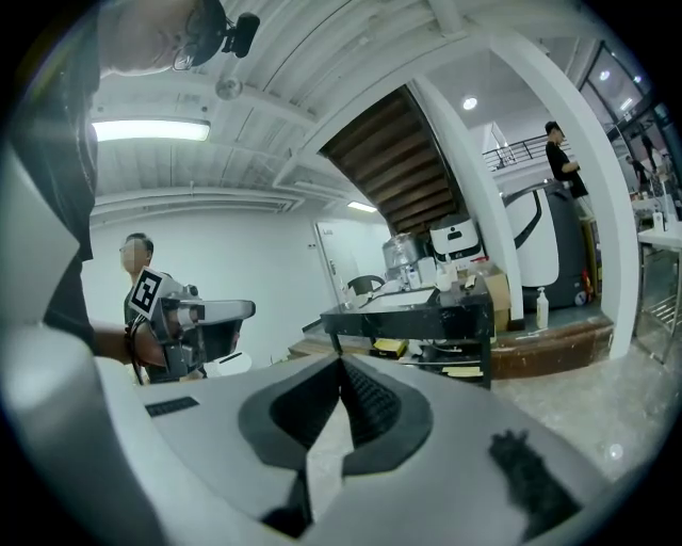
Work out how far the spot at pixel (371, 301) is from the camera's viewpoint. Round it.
about 1.1 m
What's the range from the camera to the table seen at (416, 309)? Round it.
about 0.7 m
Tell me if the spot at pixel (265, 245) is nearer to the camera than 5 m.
yes
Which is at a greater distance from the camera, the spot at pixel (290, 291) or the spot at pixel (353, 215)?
the spot at pixel (353, 215)
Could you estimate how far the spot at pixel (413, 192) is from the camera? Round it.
about 2.4 m
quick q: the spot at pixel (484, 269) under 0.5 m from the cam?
no
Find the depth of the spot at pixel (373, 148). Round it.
about 1.8 m
